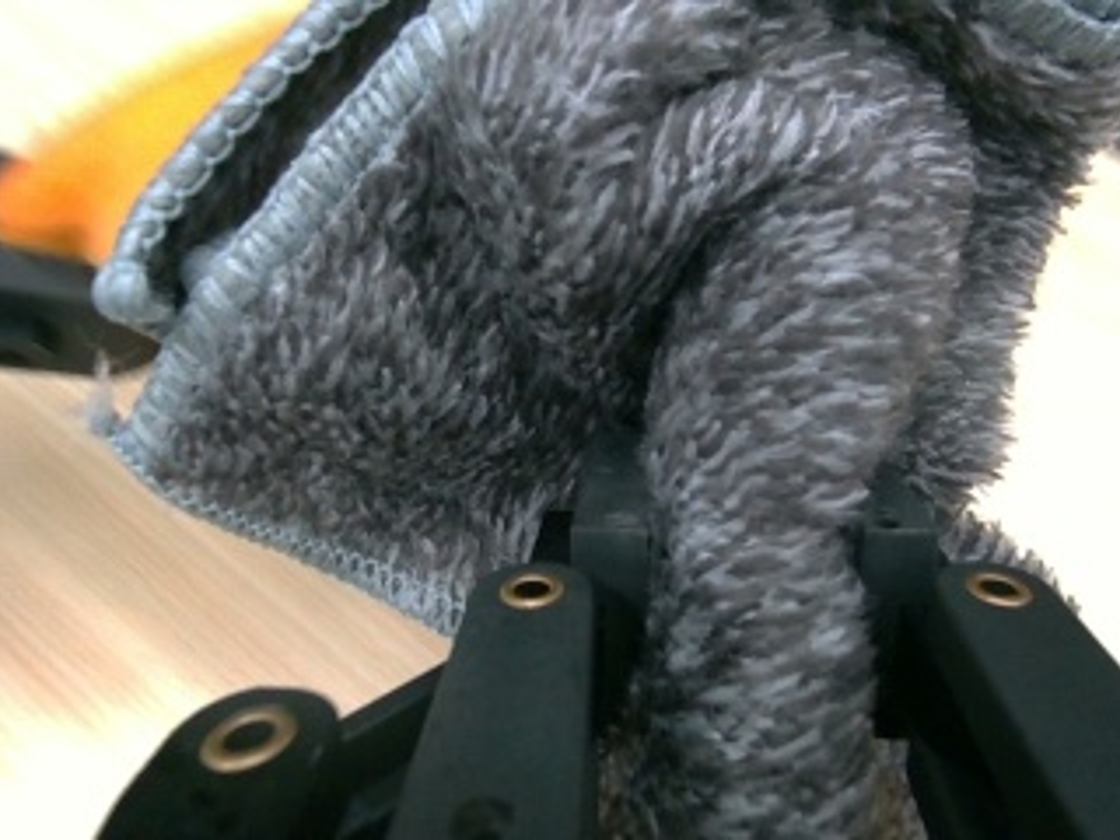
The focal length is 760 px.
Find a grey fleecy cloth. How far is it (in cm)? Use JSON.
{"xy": [526, 222], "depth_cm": 8.0}
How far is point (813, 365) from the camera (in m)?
0.077
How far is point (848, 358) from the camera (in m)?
0.077
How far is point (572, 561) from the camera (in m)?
0.079
